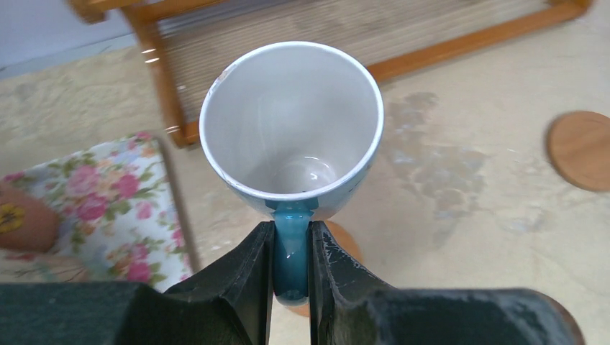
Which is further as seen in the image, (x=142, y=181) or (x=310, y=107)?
(x=142, y=181)

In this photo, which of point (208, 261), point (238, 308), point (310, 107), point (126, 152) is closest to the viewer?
point (238, 308)

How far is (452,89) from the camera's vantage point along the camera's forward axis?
1.155ft

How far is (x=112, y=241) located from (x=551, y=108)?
49.0cm

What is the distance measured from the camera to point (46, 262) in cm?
23.5

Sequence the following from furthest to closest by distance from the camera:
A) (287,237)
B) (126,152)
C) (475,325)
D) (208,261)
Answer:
(126,152) > (208,261) > (287,237) > (475,325)

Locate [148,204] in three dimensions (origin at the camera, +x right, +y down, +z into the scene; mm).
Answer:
(-164, 30, 313)

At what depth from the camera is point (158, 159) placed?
0.322m

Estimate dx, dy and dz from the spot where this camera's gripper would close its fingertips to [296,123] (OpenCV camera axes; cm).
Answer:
(0.0, -5.6, 3.4)

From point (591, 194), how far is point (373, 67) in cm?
26.2

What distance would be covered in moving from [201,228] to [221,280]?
0.815ft

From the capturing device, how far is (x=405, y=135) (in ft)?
1.103

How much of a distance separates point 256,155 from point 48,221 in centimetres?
24.9

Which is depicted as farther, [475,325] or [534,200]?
[534,200]

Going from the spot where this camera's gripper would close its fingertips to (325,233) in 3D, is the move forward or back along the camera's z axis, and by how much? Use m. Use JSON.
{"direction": "back", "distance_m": 0.027}

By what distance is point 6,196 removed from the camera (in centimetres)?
24.4

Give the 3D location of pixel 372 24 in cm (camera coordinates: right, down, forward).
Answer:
(7.7, -18.4, 37.6)

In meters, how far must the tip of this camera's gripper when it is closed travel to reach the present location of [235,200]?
0.182

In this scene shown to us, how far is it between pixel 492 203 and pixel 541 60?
0.630ft

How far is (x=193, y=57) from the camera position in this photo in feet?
1.196

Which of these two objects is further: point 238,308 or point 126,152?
point 126,152

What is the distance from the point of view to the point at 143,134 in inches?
12.73

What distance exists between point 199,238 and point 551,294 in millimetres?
343

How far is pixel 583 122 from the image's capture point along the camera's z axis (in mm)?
334

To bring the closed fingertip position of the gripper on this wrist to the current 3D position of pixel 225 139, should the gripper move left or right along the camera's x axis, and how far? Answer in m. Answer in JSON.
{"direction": "left", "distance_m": 0.033}

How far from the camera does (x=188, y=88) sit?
0.352 m

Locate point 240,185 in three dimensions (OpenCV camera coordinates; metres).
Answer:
(-0.027, 0.004, 0.123)
